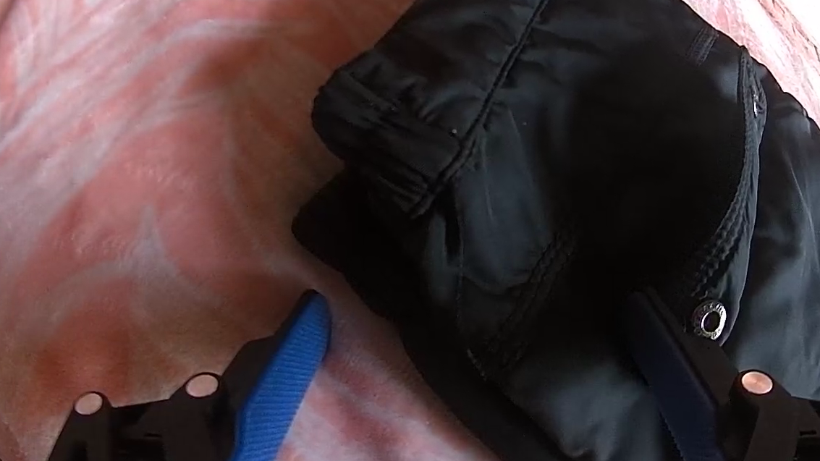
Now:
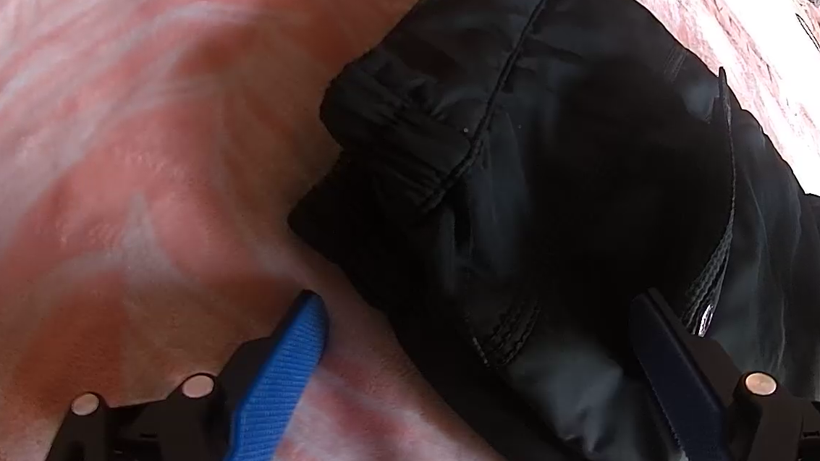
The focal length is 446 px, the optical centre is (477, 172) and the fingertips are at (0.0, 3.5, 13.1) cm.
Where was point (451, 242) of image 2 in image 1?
[442, 248]
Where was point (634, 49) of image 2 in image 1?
[656, 34]
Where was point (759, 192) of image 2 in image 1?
[804, 181]
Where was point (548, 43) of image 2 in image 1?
[557, 34]
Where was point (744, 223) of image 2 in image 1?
[785, 217]
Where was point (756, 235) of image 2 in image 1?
[800, 228]
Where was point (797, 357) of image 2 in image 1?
out of view
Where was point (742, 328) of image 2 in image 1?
[784, 330]
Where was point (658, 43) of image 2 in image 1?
[684, 27]
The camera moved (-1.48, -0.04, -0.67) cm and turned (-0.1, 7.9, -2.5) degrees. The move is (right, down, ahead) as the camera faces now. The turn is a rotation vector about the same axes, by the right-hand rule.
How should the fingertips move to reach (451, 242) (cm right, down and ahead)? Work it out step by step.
Same point in image 1: (442, 248)
Lens distortion: small
With the camera's turn undone = (442, 248) rotated by (0.1, -7.9, 2.5) degrees = (376, 246)
Shift in x = 376 − 451 = -75 px
Pixels from centre = 376 − 477 = -101 px
Depth = (focal length × move right − pixels from centre × move ahead) / shift = (446 × (-1.48) − (-101) × (-0.67)) / (-75) = (-660.08 − 67.67) / (-75) = -727.75 / (-75) = 9.7 cm
Right of the camera = (x − centre x) × depth / focal length = (451 − 477) × 9.7 / 446 = -0.6 cm
Down from the camera = (y − centre y) × depth / focal length = (242 − 172) × 9.7 / 446 = 1.5 cm
Offset = (right, down, depth) − fingertips = (-0.6, 1.5, 9.7) − (0.0, 3.5, 13.1) = (-0.6, -2.0, -3.4) cm
Between the fingers? no
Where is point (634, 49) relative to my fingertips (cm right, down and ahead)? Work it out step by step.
Same point in image 1: (656, 34)
Lens distortion: too large to triangulate
Depth ≈ 15.6 cm
Right of the camera ≈ 5.9 cm
Down from the camera ≈ -4.6 cm
Offset = (right, down, depth) − fingertips = (5.9, -4.6, 15.6) − (0.0, 3.5, 13.1) = (5.9, -8.1, 2.5) cm
Between the fingers? no
